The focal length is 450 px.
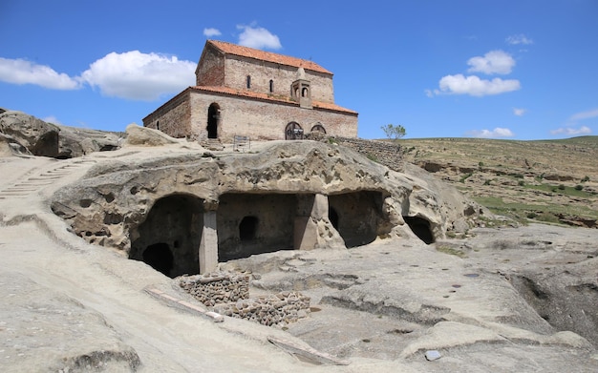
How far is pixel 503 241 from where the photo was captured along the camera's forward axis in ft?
55.4

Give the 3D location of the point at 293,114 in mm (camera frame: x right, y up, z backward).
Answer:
(-311, 4243, -26609)

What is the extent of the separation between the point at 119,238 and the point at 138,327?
6885 mm

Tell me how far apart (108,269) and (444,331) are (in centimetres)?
533

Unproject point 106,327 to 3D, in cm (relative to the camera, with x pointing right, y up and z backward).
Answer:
(-173, -127, -403)

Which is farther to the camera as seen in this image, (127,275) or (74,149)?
(74,149)

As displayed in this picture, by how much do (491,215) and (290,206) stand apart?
42.7 ft

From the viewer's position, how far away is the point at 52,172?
12.3 meters

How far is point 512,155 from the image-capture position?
54469mm

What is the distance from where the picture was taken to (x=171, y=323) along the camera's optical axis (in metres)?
5.68

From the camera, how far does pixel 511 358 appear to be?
235 inches

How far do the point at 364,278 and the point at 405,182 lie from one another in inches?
346

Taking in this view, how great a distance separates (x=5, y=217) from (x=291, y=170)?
8799 mm

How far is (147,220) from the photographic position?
14164mm

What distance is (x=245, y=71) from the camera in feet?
90.6

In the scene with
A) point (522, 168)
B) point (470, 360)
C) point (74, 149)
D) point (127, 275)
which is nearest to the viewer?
point (470, 360)

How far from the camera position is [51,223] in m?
8.71

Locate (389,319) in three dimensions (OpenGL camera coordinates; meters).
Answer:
(1.75, -2.57, -8.70)

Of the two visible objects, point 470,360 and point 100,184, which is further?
point 100,184

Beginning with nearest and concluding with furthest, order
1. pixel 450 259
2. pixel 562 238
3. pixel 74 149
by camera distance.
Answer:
1. pixel 450 259
2. pixel 562 238
3. pixel 74 149

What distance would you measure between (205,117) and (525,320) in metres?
18.9

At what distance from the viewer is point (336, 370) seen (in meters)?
4.70

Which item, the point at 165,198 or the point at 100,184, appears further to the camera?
the point at 165,198
